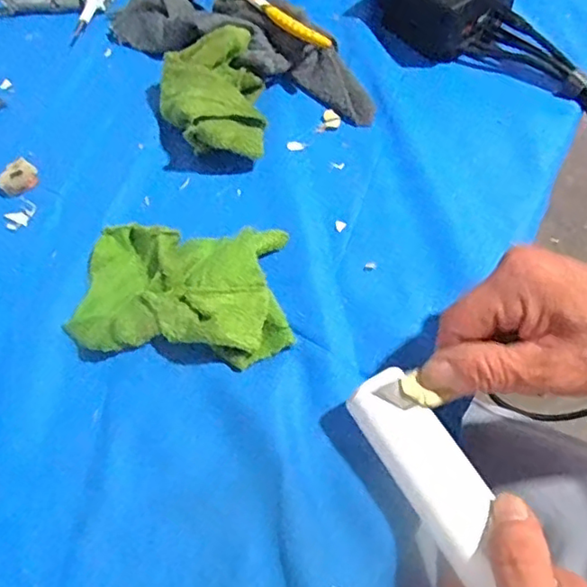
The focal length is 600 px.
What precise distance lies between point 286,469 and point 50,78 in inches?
13.96

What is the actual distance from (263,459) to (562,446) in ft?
0.76

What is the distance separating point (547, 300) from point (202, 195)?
0.23 m

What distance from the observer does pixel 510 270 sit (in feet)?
0.92

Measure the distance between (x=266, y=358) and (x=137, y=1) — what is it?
323 millimetres

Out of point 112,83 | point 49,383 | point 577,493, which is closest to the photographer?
point 49,383

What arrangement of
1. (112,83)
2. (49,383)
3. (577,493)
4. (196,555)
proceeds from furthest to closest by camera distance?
(112,83), (577,493), (49,383), (196,555)

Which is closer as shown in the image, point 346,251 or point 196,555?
point 196,555

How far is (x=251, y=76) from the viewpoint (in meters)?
0.43

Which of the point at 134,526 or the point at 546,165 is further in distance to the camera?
the point at 546,165

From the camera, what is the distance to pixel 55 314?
367 millimetres

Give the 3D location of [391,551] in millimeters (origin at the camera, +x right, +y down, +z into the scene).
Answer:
(48, 128, 297)

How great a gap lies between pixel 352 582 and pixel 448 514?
5.8 centimetres

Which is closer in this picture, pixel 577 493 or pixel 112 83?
pixel 577 493

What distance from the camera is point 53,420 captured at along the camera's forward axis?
0.34 m

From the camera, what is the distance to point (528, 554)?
0.810 feet

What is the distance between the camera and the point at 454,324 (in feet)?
0.96

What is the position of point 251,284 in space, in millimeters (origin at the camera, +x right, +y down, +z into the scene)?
(-25, -6, 355)

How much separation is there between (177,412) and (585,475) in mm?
276

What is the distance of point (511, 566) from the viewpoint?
0.25 metres

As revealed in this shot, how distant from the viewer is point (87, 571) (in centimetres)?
30.3

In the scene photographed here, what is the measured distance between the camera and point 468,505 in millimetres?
279

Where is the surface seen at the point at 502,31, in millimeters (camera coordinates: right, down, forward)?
(155, -193, 443)
